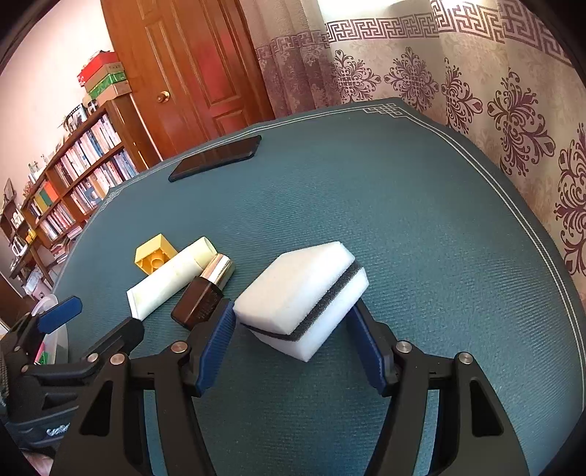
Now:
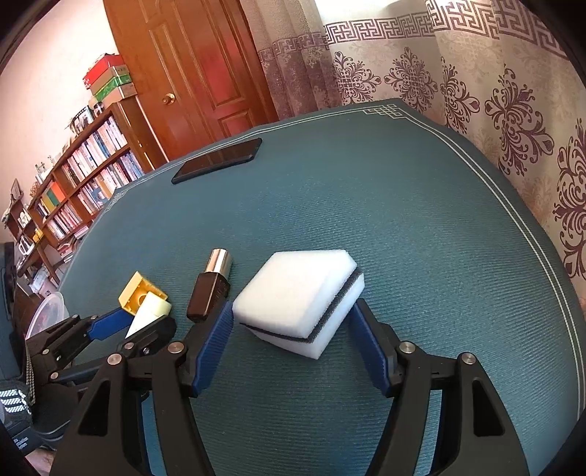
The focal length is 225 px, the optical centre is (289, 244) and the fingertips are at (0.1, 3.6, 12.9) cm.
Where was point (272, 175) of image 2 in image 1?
[275, 173]
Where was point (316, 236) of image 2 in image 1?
[326, 234]
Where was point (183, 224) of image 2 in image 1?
[182, 223]
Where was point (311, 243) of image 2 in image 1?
[321, 241]
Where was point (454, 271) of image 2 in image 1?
[458, 269]
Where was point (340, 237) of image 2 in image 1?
[351, 235]
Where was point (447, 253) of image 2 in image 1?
[452, 252]
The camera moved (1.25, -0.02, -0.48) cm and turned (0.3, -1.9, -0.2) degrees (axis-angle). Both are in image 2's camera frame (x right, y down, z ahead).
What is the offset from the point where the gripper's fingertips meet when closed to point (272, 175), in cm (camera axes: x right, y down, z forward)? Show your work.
Match in image 1: (275, 173)
Lens distortion: small
With the camera's turn undone = (275, 173) rotated by (-0.3, 1.9, 0.2) degrees = (283, 174)
Disparity in x = 283 − 272 = 11 px
Pixels from centre = 283 − 289 = -6 px
Depth = (focal length × move right − pixels from centre × move ahead) / disparity = (225 × 1.25 − (-6) × (-0.48)) / 11 = (281.25 − 2.88) / 11 = 278.37 / 11 = 25.3 cm
Right of the camera ≈ -1.9 cm
Down from the camera ≈ -8.0 cm
Offset = (right, down, depth) − fingertips = (-1.9, -8.0, 25.3) − (0.1, 3.6, 12.9) = (-2.0, -11.6, 12.4) cm
Would the fingertips close on that exact spot? no
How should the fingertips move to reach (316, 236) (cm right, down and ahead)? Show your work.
Match in image 1: (326, 234)
Lens distortion: small
With the camera's turn undone = (326, 234) rotated by (-0.3, 1.9, 0.2) degrees = (334, 235)
Disparity in x = 334 − 316 = 18 px
Pixels from centre = 334 − 289 = 45 px
Depth = (focal length × move right − pixels from centre × move ahead) / disparity = (225 × 1.25 − 45 × (-0.48)) / 18 = (281.25 − (-21.6)) / 18 = 302.85 / 18 = 16.8 cm
Right of the camera = (x − centre x) × depth / focal length = (316 − 289) × 16.8 / 225 = 2.0 cm
Down from the camera = (y − centre y) × depth / focal length = (236 − 244) × 16.8 / 225 = -0.6 cm
Offset = (right, down, depth) − fingertips = (2.0, -0.6, 16.8) − (0.1, 3.6, 12.9) = (1.9, -4.2, 3.9) cm
Would the fingertips close on that exact spot? no
